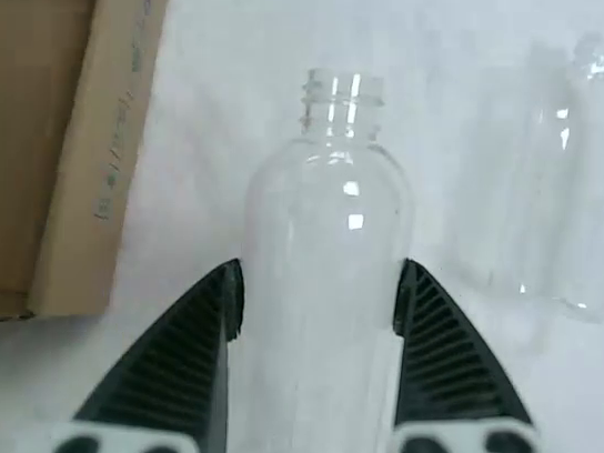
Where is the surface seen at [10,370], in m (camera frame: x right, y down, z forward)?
(-0.109, 0.054, 0.193)

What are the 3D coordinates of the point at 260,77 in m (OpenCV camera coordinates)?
(-0.018, -0.064, 0.215)

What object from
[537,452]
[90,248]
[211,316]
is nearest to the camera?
[537,452]

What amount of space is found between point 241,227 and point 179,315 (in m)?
0.093

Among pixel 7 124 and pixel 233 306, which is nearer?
pixel 233 306

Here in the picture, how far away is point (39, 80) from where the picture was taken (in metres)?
0.211

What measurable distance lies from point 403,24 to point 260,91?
0.071m

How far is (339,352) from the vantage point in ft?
0.441

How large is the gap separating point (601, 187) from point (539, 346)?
73 mm

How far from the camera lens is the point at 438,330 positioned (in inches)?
4.25

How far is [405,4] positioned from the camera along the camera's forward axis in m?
0.223

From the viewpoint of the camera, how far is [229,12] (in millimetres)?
221

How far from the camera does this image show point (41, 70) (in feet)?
0.695

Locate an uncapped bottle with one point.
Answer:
(328,180)

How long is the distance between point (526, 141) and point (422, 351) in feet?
0.477

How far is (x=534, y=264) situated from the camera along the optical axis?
0.666 ft

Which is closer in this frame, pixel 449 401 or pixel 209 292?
pixel 449 401

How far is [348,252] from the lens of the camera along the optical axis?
0.431ft
